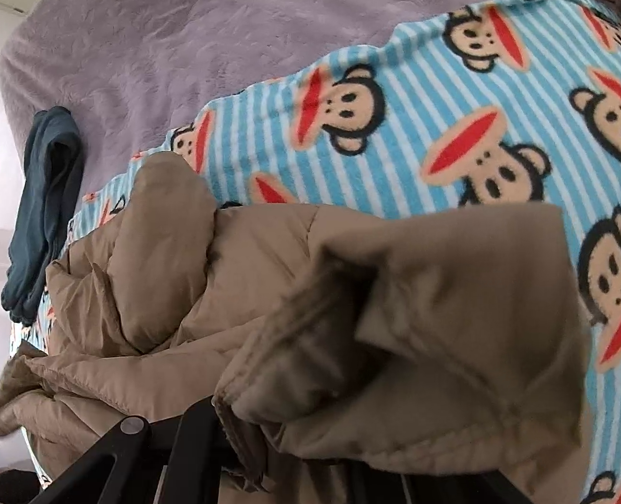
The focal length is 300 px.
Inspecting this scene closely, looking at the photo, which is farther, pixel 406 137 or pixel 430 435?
pixel 406 137

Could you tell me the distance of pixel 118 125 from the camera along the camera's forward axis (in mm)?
343

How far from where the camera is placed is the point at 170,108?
28.8 centimetres

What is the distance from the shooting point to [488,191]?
0.145 meters

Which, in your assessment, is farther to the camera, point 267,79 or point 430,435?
point 267,79

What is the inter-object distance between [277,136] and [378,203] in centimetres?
9.4

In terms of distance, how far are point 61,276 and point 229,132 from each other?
22.0cm

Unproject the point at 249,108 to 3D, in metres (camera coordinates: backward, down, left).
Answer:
(-0.228, -0.124, 0.050)

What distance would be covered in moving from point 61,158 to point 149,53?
0.230m

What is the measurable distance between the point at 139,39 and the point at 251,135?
0.438 metres

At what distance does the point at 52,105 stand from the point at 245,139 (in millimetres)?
645

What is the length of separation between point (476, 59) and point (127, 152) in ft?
1.264

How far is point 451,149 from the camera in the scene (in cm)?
15.8

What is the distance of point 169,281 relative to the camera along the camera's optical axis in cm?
16.2

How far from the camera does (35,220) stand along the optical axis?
0.391m

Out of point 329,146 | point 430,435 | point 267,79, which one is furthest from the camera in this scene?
point 267,79

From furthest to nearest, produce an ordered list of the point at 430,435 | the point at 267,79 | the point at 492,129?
1. the point at 267,79
2. the point at 492,129
3. the point at 430,435

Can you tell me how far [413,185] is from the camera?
0.164m

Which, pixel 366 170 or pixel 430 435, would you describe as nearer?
pixel 430 435

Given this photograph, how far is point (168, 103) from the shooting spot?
11.55 inches

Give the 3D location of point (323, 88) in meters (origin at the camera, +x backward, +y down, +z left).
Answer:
(-0.201, -0.125, -0.013)

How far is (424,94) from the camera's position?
17.1cm

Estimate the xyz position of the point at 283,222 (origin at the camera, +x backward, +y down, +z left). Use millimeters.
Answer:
(-170, -17, 15)
